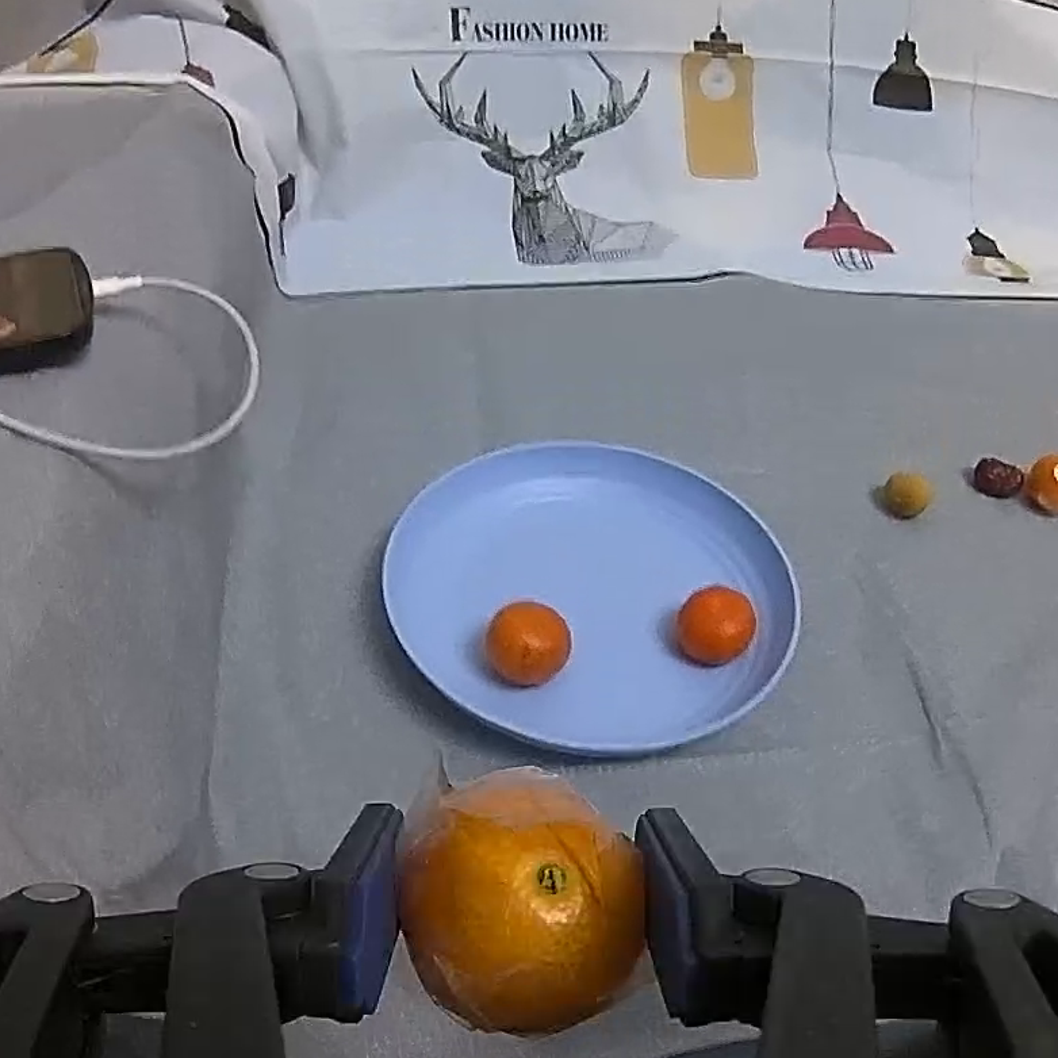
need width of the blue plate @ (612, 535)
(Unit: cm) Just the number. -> 20.1
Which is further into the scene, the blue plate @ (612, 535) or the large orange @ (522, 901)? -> blue plate
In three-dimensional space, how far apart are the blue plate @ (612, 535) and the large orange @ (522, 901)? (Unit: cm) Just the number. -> 41.1
